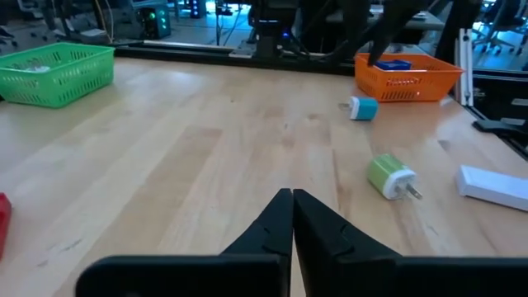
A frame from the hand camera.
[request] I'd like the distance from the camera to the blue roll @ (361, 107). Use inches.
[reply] About 14.6 in
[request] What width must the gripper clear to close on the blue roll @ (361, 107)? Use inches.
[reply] About 1.5 in
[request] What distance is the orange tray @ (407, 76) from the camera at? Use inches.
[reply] About 16.3 in
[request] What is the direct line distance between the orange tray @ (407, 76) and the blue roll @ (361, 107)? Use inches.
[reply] About 4.5 in
